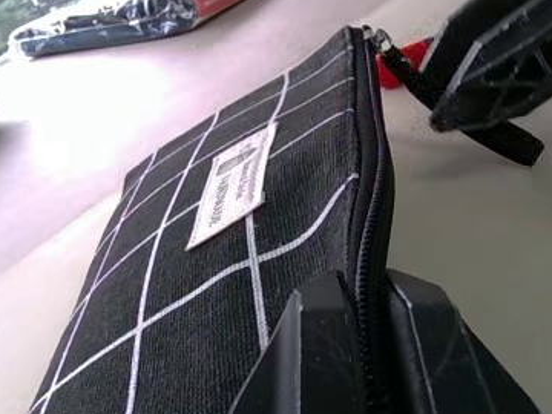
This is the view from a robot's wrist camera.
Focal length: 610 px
Q1. what depth is point (166, 373) at
Roughly is fine.
A1. about 13 centimeters

Q2. What's the length of the vector from point (431, 310) to point (20, 353)? Roughly is fine.
A2. about 15 centimeters

Q3. Find the distance between point (525, 20) and point (531, 404). Roughly is fine.
A3. about 15 centimeters

Q4. What's the length of the vector from point (166, 373) to point (223, 120)? Roughly is fine.
A4. about 12 centimeters

Q5. Tell me the distance between the camera and point (525, 20). Roughly is fine.
A5. about 18 centimeters

Q6. Is it point (20, 353) or point (223, 120) that's closer to the camera?
A6. point (20, 353)

Q7. From this vantage point, how far off is point (166, 209)? Roughly is fine.
A7. about 19 centimeters

